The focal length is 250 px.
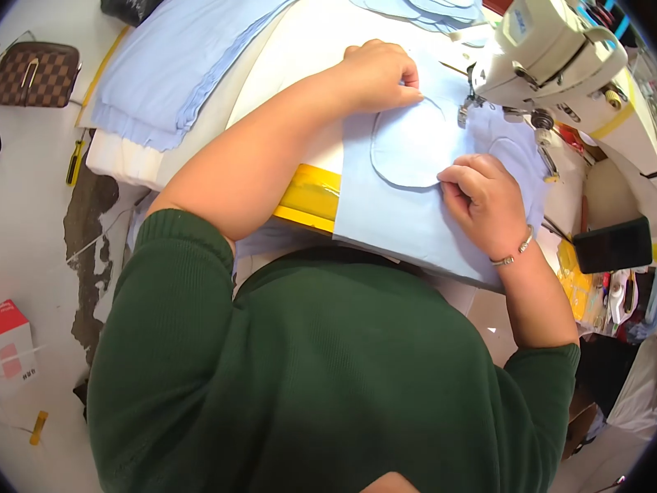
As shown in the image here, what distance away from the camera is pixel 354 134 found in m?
0.268

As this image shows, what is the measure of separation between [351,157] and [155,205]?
21.1cm

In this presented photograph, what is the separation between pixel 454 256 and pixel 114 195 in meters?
0.767

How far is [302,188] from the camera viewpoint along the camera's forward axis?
0.272 m

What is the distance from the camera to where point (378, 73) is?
0.189 meters

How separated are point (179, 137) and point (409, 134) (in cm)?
28.9

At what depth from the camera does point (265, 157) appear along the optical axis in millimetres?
202

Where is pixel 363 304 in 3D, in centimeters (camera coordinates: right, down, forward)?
(3.2, 5.3, 22.4)

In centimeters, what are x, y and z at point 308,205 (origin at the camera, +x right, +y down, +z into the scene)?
(-2.2, -4.5, 27.3)

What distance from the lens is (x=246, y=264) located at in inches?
17.28

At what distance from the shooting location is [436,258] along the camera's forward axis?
27.5 centimetres

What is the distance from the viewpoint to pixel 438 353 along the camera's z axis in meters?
0.188

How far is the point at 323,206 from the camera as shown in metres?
0.272

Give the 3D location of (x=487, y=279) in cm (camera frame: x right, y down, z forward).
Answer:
(20.3, 4.2, 27.3)

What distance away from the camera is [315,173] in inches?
10.72
